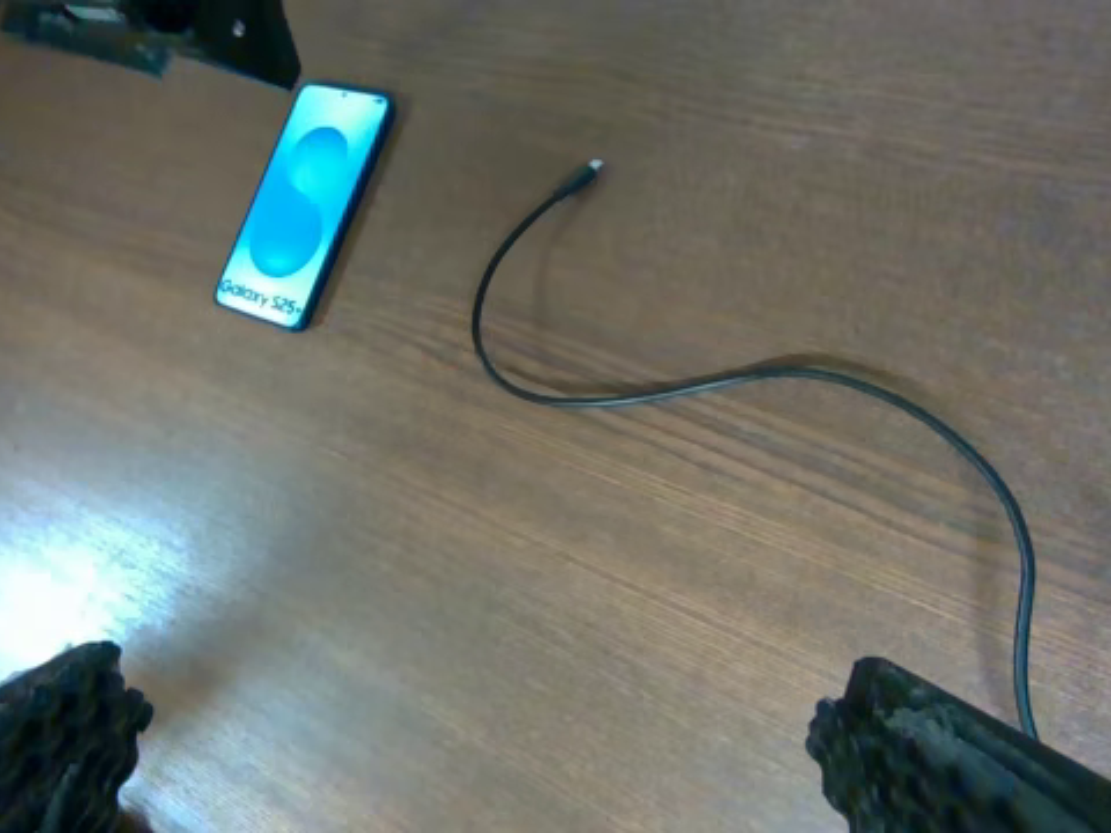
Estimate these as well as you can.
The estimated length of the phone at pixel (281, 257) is 160mm.
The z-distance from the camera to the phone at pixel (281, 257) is 472mm.
